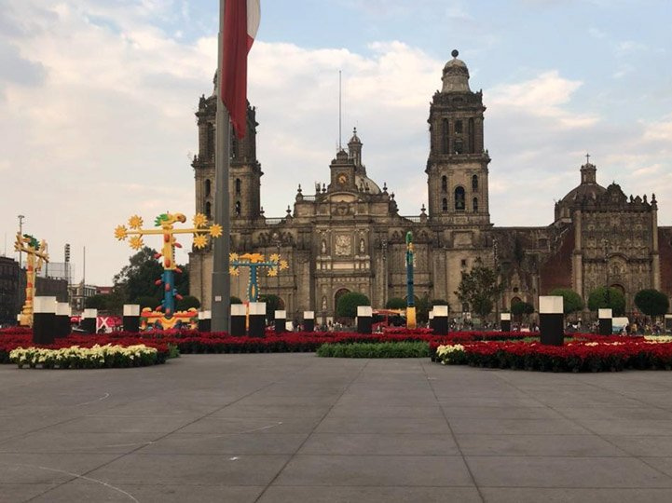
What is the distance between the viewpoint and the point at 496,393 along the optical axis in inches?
531

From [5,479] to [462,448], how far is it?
13.9 ft

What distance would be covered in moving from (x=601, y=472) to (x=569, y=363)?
11.3m

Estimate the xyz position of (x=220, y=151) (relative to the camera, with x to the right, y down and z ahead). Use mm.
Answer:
(-4572, -3964, 32781)

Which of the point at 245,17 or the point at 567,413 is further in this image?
the point at 245,17

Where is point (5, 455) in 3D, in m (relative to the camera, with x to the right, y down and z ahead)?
(-3.16, 1.95, 7.91)

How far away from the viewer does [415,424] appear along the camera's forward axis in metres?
9.98

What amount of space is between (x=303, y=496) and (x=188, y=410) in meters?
5.41

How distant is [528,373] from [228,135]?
19.2 metres

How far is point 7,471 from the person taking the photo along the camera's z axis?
23.5 feet

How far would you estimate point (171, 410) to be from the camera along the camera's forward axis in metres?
11.4

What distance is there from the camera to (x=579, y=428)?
373 inches

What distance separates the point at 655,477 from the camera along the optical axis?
6832 millimetres

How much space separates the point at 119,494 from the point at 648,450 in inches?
197

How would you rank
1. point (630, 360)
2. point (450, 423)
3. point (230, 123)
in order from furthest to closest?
point (230, 123) → point (630, 360) → point (450, 423)

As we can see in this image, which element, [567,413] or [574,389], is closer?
[567,413]

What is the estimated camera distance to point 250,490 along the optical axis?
6.46 meters

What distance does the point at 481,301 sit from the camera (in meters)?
69.4

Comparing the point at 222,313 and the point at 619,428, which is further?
the point at 222,313

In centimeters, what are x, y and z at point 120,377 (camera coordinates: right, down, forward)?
(-441, 259, 1697)

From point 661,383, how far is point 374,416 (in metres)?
7.24

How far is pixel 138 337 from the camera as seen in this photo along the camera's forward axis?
2919cm

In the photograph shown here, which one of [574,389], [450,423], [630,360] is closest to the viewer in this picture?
[450,423]
